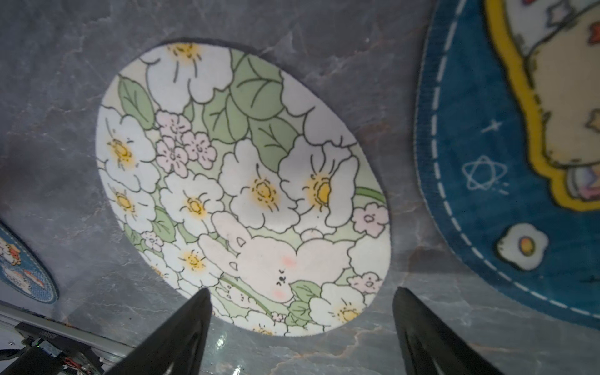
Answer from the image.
Q1. How far left or right should I steer the arm to line up with the pale green bunny coaster at (242, 188), in inches?
A1. left by 1.2 inches

Q2. What distance along the pointing axis separates the jaws from the pale green bunny coaster at (242, 188), in inches?
A2. 1.2 inches

Q3. For the gripper to line up with the pale green bunny coaster at (242, 188), what vertical move in the gripper frame is needed, in inches?
A3. up by 1.5 inches

